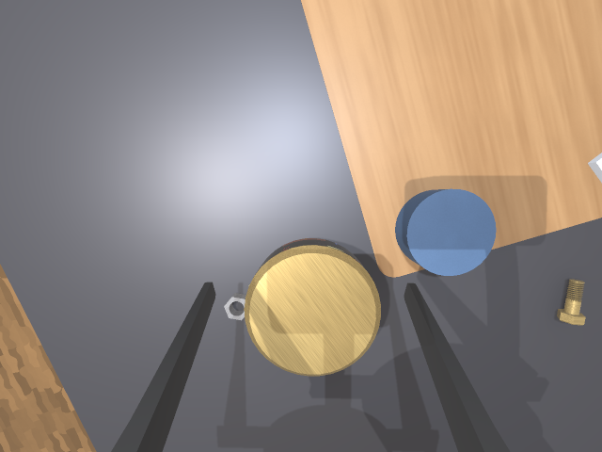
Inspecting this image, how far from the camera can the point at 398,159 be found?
187mm

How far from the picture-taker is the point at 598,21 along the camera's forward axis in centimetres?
17.4

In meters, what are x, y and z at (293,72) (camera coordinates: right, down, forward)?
(-0.005, -0.103, 0.182)

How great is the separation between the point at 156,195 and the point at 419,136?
0.188 m

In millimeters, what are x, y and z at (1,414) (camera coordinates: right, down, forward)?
(-1338, 842, 1214)

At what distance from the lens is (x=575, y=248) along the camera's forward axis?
191mm

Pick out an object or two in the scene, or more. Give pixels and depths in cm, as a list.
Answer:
- nut (230, 308): 19.7 cm
- can (312, 308): 16.4 cm
- bolt (573, 304): 18.6 cm
- cylinder (446, 231): 16.8 cm

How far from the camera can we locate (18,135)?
0.192 metres

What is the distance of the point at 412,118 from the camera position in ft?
0.601

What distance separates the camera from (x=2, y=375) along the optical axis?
3.908 ft

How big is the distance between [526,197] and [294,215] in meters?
0.160

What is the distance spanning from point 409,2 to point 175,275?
244mm

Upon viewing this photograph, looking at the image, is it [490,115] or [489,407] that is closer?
[490,115]

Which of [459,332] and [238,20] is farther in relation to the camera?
[459,332]

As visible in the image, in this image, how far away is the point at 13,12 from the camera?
183mm

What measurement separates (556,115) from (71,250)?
1.153 feet

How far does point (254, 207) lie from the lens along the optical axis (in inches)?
7.62
